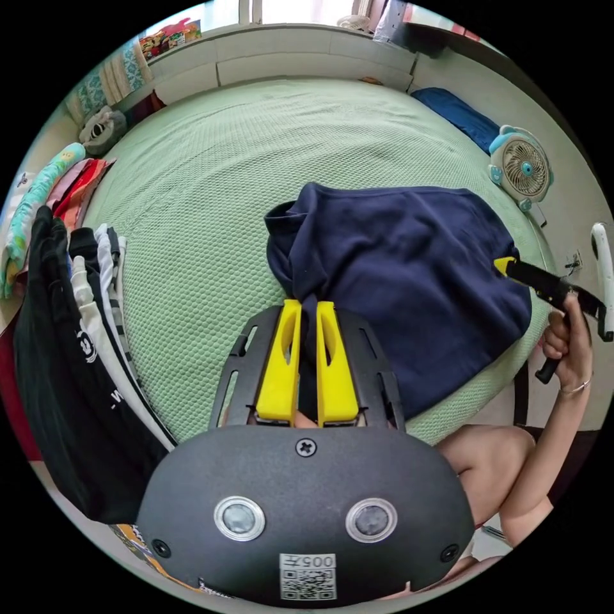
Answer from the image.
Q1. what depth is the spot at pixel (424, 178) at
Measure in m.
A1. 0.288m

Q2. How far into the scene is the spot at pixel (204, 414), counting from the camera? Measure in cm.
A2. 19.6cm

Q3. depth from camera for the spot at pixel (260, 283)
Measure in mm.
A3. 224mm

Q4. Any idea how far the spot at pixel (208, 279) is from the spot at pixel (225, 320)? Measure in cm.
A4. 6.1cm

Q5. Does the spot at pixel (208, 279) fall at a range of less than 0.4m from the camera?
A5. yes

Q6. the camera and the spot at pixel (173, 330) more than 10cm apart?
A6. yes

